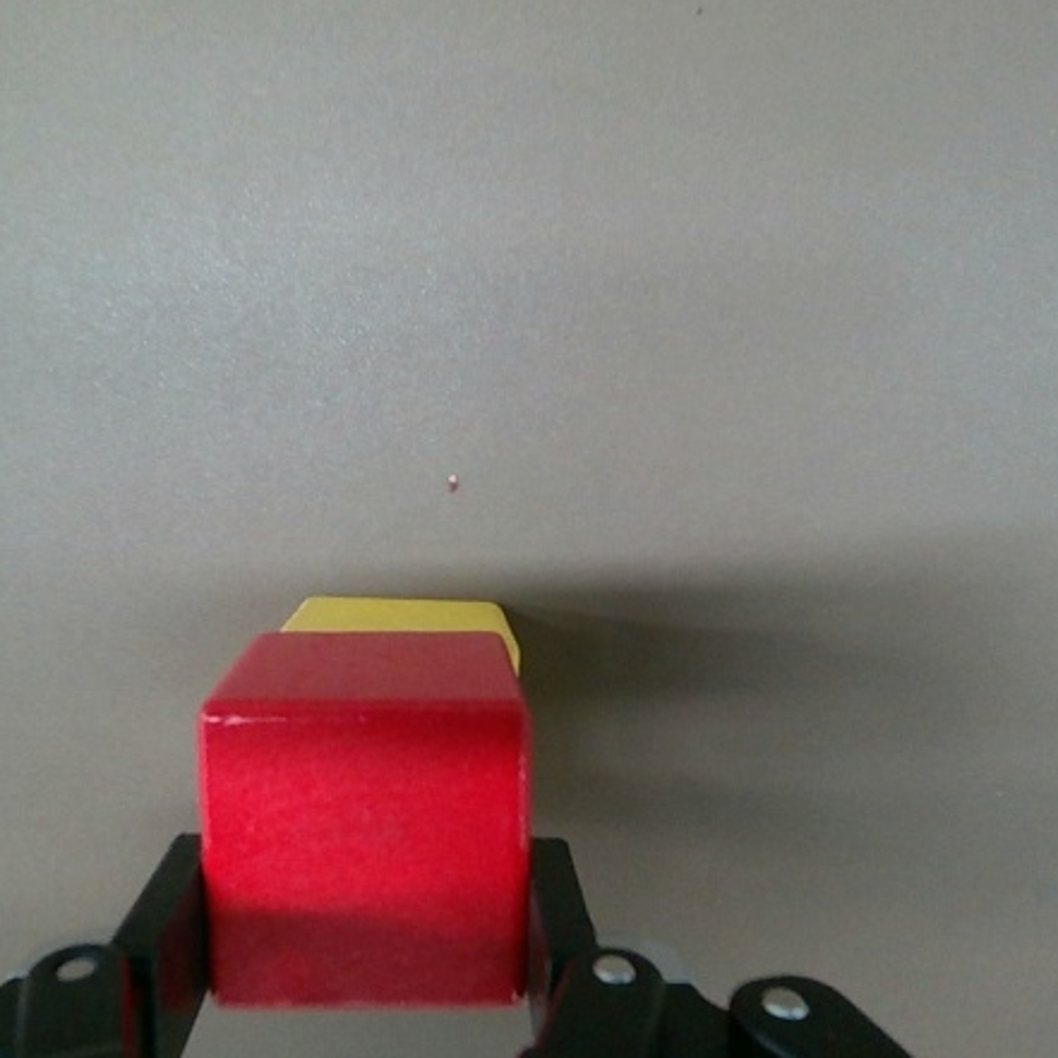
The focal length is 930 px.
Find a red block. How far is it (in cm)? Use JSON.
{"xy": [363, 754], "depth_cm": 13.5}
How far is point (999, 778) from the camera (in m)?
0.24
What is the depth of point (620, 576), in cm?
23.1
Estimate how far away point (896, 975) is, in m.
0.24
